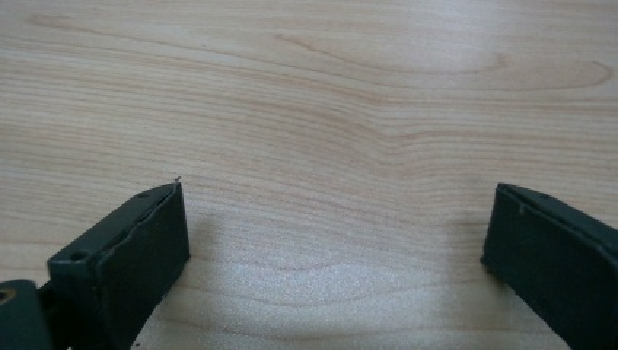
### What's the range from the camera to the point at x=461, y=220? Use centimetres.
Depth: 10.5 centimetres.

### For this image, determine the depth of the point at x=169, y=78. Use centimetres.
Its depth is about 13.2 centimetres.

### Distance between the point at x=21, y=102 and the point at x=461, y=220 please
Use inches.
Close to 6.8 inches.

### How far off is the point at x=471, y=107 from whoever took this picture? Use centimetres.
Its depth is about 12.6 centimetres.

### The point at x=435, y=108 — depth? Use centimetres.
I'd estimate 12.5 centimetres.

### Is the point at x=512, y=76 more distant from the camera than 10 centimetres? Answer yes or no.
yes

